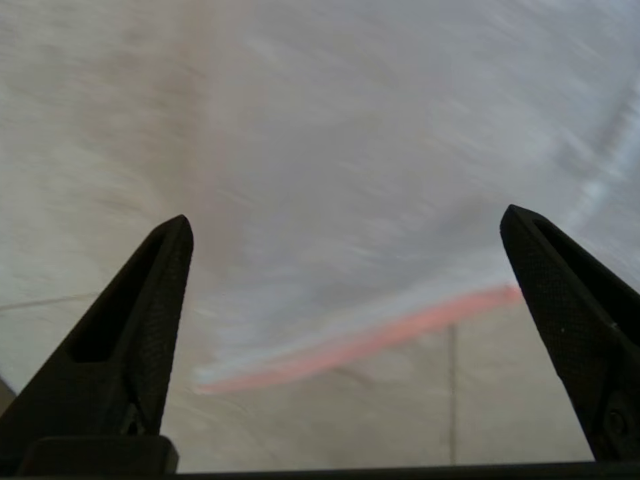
Comparing the new bag near (365, 199) and the spot at (423, 347), the smaller distance from the camera belongs to the new bag near (365, 199).
In camera coordinates, the spot at (314, 101) has a depth of 7.8 inches.
The camera sees the spot at (411, 295) at a depth of 10.4 inches.
As far as I can tell, the spot at (580, 141) is 8.3 inches from the camera.
The scene depth at the spot at (587, 176) is 8.7 inches.
The camera is separated from the spot at (269, 255) by 9.8 inches.
Along the camera's viewing axis, the spot at (11, 267) is 10.0 inches out.
